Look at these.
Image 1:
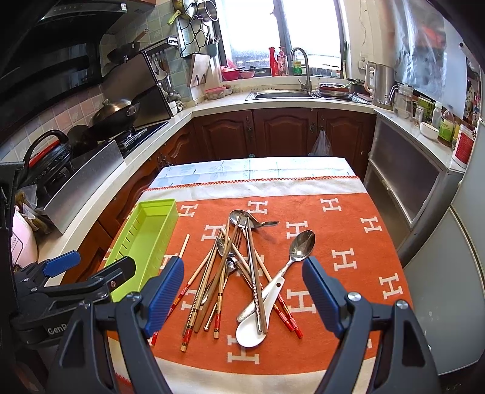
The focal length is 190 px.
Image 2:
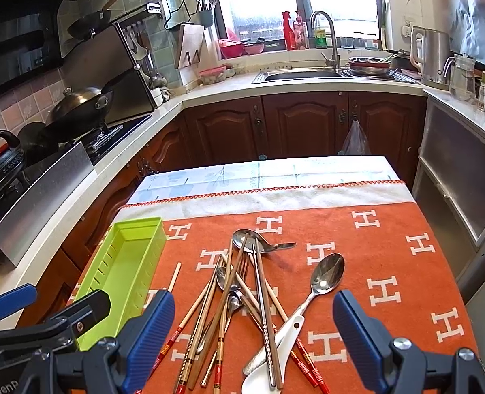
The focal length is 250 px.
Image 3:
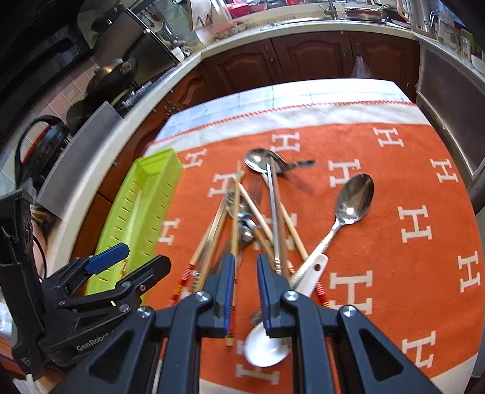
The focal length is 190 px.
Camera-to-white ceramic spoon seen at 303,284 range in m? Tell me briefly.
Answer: 0.160 m from the camera.
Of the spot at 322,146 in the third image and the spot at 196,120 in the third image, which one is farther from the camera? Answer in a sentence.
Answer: The spot at 196,120 in the third image lies farther out.
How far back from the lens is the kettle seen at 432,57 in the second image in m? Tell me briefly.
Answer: Roughly 0.742 m from the viewpoint.
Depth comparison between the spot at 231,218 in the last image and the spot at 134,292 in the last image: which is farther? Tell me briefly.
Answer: The spot at 231,218 in the last image, by depth.
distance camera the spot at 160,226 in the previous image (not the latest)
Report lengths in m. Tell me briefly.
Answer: Roughly 0.426 m.
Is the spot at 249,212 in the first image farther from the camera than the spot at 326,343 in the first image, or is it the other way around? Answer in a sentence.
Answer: My answer is the spot at 249,212 in the first image.
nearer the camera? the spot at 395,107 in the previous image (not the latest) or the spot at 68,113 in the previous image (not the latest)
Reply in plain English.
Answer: Looks like the spot at 68,113 in the previous image (not the latest).
